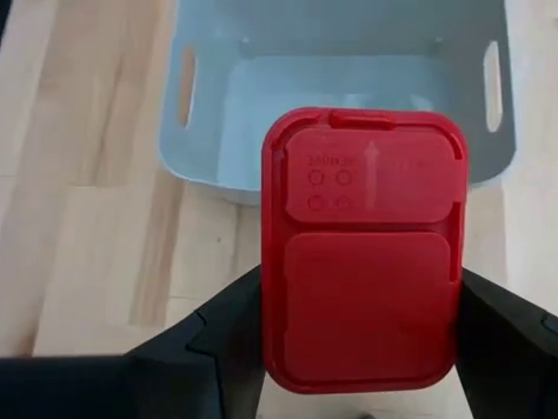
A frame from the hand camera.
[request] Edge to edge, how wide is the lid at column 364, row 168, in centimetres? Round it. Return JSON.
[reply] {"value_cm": 4}
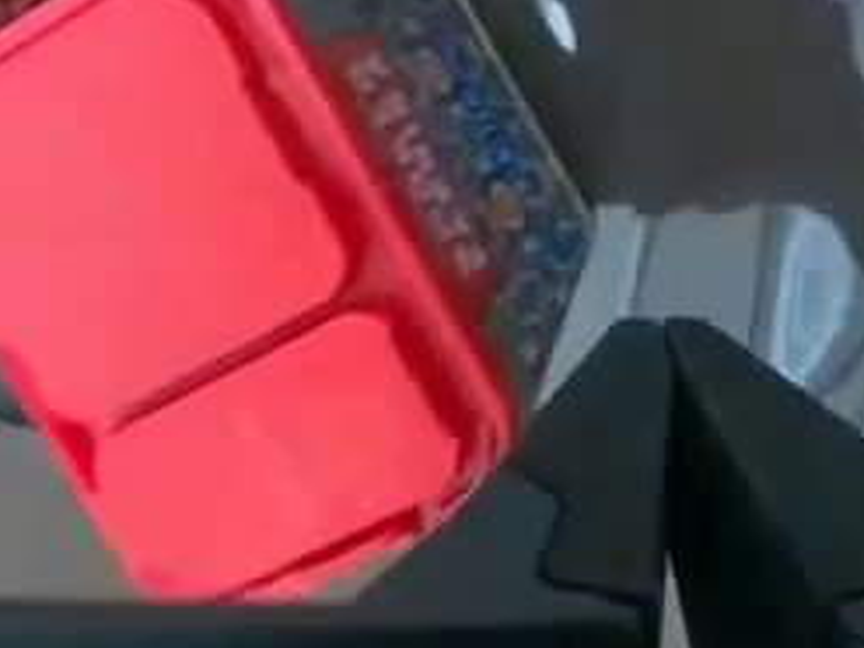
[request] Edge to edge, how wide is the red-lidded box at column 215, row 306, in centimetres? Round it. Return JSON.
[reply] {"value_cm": 4}
